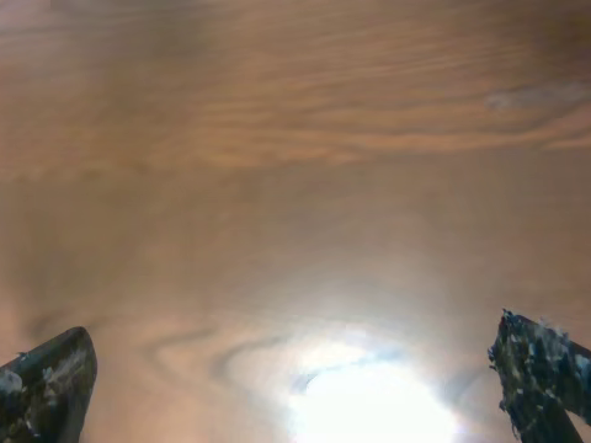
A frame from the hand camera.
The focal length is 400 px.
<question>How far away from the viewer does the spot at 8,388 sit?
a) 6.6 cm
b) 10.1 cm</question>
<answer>a</answer>
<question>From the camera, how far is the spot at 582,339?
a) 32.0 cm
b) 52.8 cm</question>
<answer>a</answer>
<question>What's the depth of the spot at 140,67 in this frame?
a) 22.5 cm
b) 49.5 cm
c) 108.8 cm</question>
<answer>b</answer>
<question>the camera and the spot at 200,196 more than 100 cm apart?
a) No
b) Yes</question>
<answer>a</answer>
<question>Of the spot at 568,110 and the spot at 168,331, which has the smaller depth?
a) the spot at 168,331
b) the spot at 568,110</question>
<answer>b</answer>
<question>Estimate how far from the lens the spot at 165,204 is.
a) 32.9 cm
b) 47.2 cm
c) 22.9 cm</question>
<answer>b</answer>
